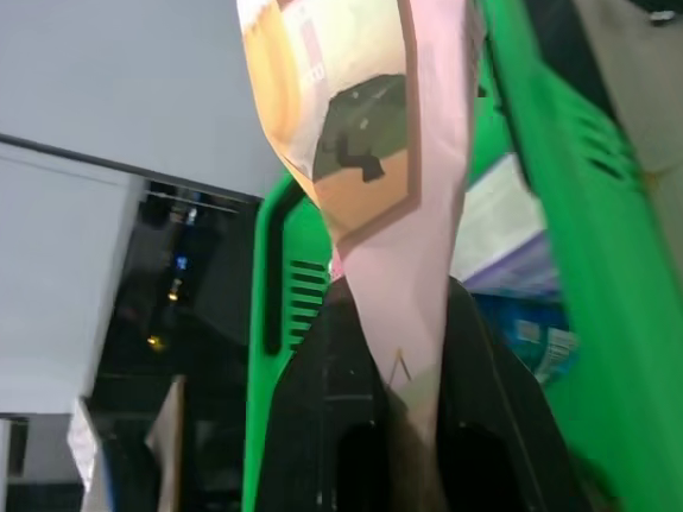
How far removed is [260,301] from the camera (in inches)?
15.05

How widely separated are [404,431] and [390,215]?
2.9 cm

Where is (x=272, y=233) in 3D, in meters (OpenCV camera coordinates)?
(-0.059, -0.020, 0.407)

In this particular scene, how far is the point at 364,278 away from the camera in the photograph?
6.6cm

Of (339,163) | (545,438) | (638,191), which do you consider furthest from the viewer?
(638,191)

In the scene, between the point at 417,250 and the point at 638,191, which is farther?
the point at 638,191

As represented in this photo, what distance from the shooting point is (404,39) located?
72mm

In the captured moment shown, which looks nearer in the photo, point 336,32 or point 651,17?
point 336,32

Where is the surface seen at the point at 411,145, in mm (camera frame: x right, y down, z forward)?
(10, -16, 68)

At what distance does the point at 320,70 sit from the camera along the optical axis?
0.290 feet

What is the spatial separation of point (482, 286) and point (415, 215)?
0.694 ft

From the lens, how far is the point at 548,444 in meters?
0.06

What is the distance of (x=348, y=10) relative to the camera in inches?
3.25

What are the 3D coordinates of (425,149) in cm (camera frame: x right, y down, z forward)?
(1.2, -1.5, 6.6)

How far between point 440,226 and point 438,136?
1.3cm

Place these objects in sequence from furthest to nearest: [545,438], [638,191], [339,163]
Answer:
1. [638,191]
2. [339,163]
3. [545,438]

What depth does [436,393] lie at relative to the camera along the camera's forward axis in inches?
2.37

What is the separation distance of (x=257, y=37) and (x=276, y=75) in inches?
0.55

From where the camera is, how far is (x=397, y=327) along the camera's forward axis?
0.207 ft

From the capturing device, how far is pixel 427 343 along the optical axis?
0.06 meters

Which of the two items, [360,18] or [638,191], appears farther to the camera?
[638,191]

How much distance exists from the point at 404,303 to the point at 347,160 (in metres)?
0.03
